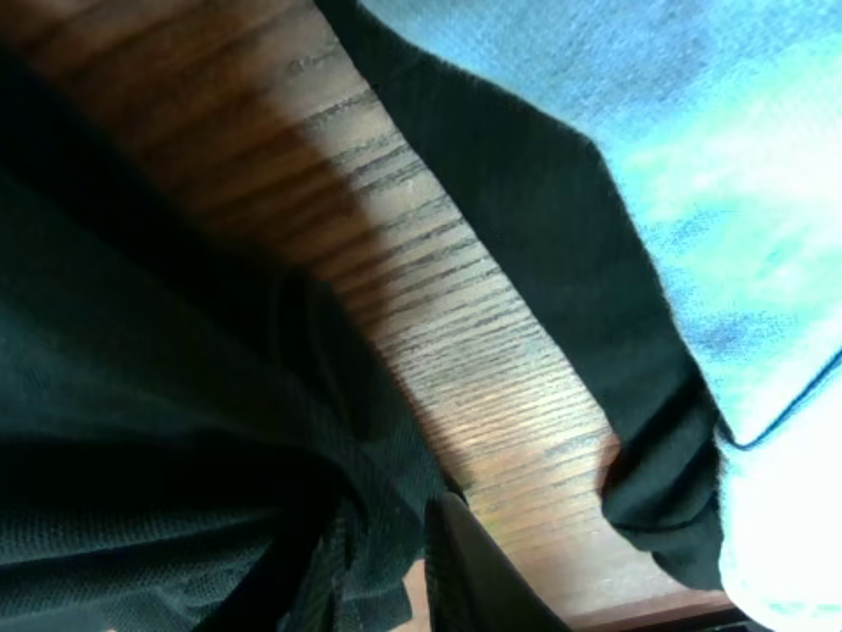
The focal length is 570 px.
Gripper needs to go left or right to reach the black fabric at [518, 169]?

For the black fabric at [518, 169], it's right.

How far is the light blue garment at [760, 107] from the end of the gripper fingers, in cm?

I estimate 7.8 centimetres.

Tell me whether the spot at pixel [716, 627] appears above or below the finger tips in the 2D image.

The spot at pixel [716, 627] appears below the finger tips in the 2D image.

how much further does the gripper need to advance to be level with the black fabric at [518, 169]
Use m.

I'd say 0.009 metres.

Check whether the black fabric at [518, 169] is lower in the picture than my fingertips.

No.

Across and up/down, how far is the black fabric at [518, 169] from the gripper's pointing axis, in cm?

It's 1.9 centimetres right and 5.6 centimetres up.

